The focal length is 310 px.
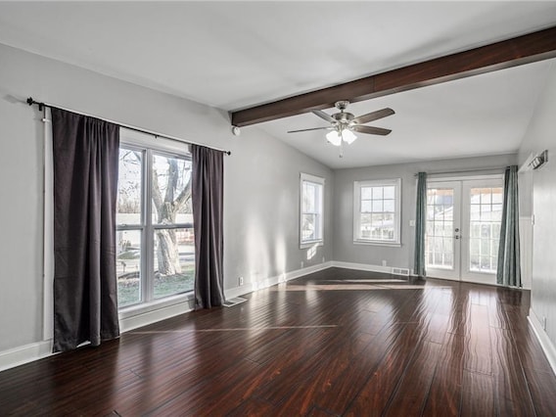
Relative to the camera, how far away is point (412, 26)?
247cm

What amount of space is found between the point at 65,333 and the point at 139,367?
0.87 metres

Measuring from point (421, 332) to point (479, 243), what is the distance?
3443 millimetres

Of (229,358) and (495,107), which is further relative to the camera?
(495,107)

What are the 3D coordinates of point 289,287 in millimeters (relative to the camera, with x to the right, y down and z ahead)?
(203, 1423, 5639)

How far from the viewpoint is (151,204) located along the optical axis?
3.81 metres

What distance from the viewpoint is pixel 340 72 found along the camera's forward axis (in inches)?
129

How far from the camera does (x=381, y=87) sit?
3.29m

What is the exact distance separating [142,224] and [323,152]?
4.03m

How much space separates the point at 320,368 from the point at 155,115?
3282mm

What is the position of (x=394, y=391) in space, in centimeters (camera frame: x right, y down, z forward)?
(89, 138, 237)

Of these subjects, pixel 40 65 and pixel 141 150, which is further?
pixel 141 150

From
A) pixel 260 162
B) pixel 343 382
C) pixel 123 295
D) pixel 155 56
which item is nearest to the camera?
pixel 343 382

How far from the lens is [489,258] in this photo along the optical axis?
19.5 ft

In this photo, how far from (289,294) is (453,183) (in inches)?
157

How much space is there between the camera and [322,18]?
2.38 meters

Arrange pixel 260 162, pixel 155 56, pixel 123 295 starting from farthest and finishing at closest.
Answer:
pixel 260 162
pixel 123 295
pixel 155 56

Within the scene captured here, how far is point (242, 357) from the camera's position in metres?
2.88

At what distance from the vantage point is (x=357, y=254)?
745cm

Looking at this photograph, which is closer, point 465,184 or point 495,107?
point 495,107

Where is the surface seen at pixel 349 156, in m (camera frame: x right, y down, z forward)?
(1.53, -1.12, 6.66)

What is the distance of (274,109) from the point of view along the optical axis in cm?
423

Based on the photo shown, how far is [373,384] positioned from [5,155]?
3553 mm
